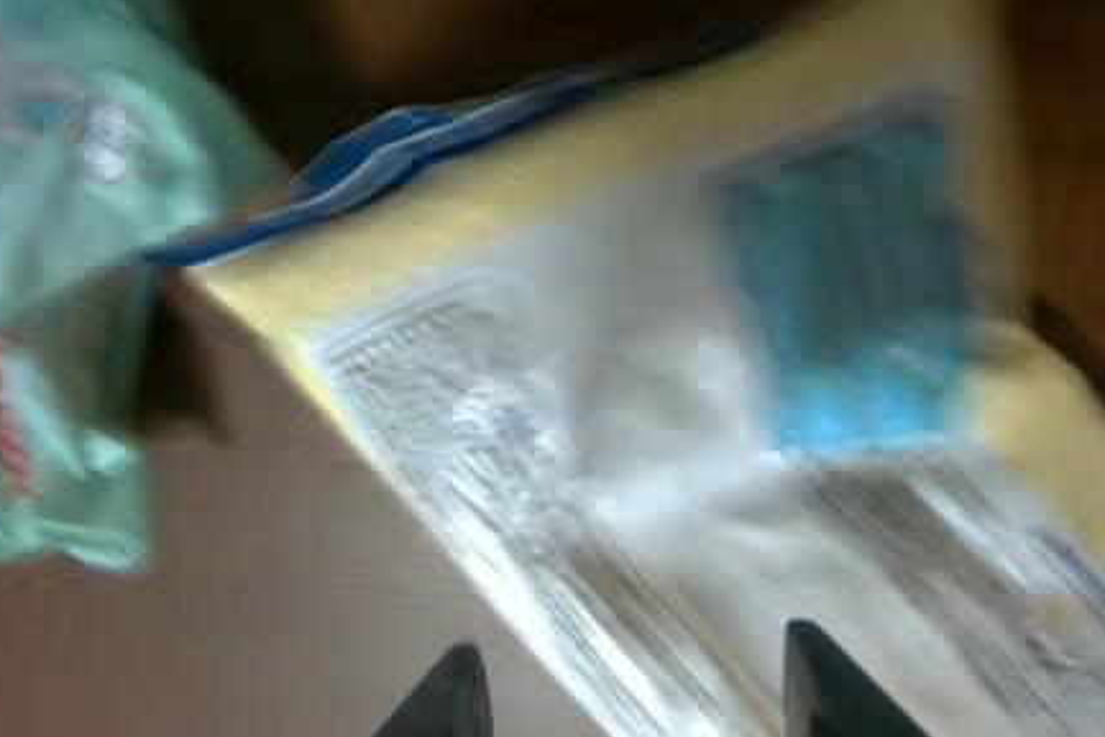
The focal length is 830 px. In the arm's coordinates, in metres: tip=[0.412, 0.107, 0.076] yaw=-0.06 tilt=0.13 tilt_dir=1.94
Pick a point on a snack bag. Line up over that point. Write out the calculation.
Snack bag: pixel (658, 339)
Going straight down, the gripper lands at: (627, 490)
Gap right in the picture ≈ 0.005 m
Gap up in the picture ≈ 0.029 m
Picture right, in the arm's axes = (cos(yaw), sin(yaw)) = (cos(-0.06), sin(-0.06)) = (0.998, -0.060)
Picture up, in the arm's axes = (-sin(yaw), cos(yaw)) = (0.060, 0.998)
Move = gap right · picture right + gap up · picture up = 0.005 · (0.998, -0.060) + 0.029 · (0.060, 0.998) = (0.007, 0.029) m
New position = tip + move = (0.412, 0.107) + (0.007, 0.029) = (0.419, 0.136) m
Length of the move = √(0.007² + 0.029²) = 0.030 m
Lined up to begin with (within 0.02 m)? 0.030 ≥ 0.02, so no
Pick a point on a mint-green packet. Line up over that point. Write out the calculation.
Mint-green packet: pixel (44, 142)
Going straight down, the gripper lands at: (627, 490)
Gap right in the picture ≈ -0.088 m
Gap up in the picture ≈ 0.061 m
Picture right, in the arm's axes = (cos(yaw), sin(yaw)) = (cos(-0.06), sin(-0.06)) = (0.998, -0.060)
Picture up, in the arm's axes = (-sin(yaw), cos(yaw)) = (0.060, 0.998)
Move = gap right · picture right + gap up · picture up = -0.088 · (0.998, -0.060) + 0.061 · (0.060, 0.998) = (-0.084, 0.066) m
New position = tip + move = (0.412, 0.107) + (-0.084, 0.066) = (0.328, 0.173) m
Length of the move = √((-0.084)² + 0.066²) = 0.107 m
Lined up to begin with (within 0.02 m)? 0.107 ≥ 0.02, so no
